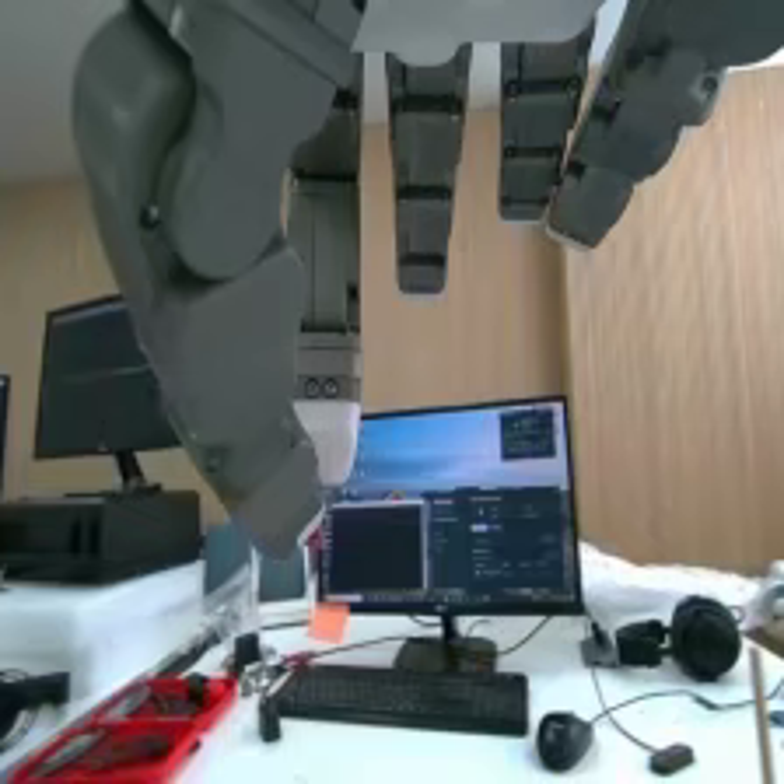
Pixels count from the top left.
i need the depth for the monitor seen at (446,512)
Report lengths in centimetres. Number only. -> 100.8
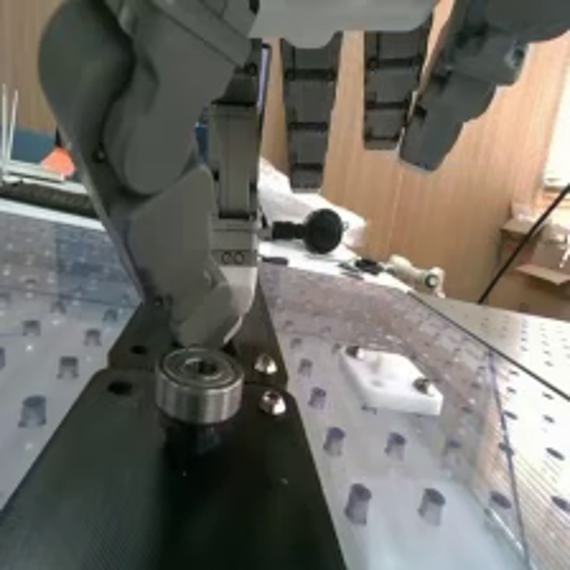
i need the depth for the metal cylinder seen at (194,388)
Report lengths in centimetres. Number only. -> 8.7
